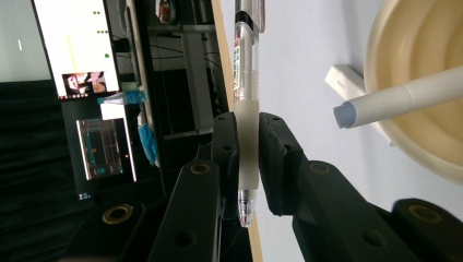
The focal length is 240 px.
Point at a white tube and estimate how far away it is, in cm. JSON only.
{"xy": [435, 90], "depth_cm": 9.4}
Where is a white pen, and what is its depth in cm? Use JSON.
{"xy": [241, 57], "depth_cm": 9.7}
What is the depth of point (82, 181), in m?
1.32
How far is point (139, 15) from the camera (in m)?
1.07
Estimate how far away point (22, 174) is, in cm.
150.1
